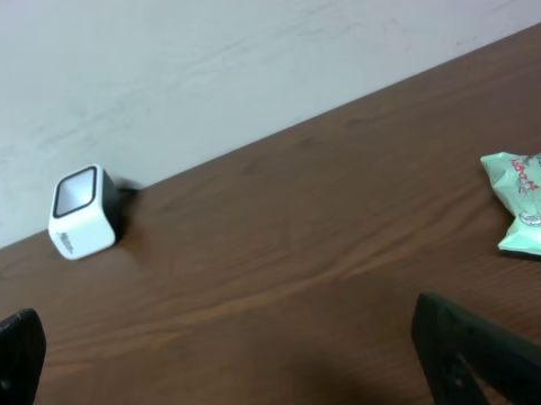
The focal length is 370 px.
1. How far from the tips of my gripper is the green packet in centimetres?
30.5
